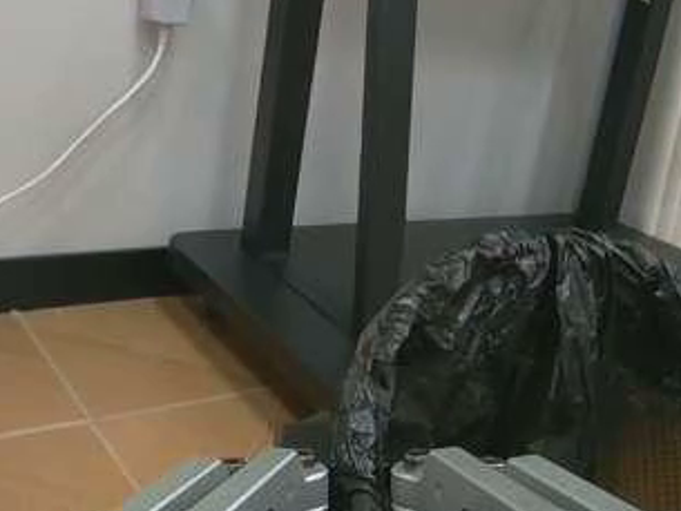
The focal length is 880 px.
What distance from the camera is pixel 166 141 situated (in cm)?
94.5

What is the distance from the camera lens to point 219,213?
1016 mm

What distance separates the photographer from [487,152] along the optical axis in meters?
1.24

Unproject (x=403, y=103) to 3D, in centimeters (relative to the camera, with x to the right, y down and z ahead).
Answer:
(5.2, -12.9, 74.3)

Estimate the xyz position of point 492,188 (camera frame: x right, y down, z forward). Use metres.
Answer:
(0.217, -0.097, 1.267)

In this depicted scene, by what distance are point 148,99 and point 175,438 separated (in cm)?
37.0

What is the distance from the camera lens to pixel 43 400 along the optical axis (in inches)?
29.81

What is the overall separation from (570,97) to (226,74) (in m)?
0.57

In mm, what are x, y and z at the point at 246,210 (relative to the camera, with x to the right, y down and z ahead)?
(-99, -47, 922)

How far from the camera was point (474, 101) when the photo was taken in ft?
3.90

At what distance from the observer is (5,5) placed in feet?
2.62

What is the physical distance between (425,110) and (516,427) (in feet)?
2.99

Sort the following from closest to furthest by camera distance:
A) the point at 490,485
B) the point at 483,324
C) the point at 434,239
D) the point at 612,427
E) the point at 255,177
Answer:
1. the point at 490,485
2. the point at 483,324
3. the point at 612,427
4. the point at 255,177
5. the point at 434,239

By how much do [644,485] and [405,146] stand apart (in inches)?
19.58

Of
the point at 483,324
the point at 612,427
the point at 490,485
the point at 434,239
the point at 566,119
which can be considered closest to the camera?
the point at 490,485

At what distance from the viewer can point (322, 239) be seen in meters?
1.00

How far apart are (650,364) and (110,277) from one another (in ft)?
2.50

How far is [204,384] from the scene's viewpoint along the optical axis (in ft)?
2.74

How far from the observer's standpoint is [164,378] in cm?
83.1

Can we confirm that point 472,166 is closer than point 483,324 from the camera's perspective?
No

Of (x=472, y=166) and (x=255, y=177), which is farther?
(x=472, y=166)

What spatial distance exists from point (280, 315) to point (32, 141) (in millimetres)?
310

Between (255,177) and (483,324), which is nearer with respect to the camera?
(483,324)
